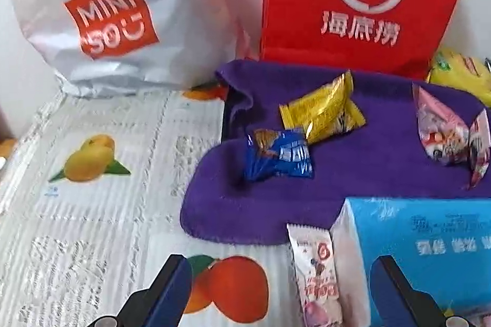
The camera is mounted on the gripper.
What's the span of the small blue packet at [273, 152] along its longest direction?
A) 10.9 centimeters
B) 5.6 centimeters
B) 5.6 centimeters

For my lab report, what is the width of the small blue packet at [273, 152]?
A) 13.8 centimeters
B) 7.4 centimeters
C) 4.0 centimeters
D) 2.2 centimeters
C) 4.0 centimeters

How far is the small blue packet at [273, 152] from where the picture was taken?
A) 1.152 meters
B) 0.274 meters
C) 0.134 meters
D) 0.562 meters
B) 0.274 meters

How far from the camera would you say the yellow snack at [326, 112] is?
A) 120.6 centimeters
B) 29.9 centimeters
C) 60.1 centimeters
B) 29.9 centimeters

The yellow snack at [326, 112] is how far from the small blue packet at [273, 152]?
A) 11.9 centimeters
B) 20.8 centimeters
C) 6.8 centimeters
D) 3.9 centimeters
C) 6.8 centimeters

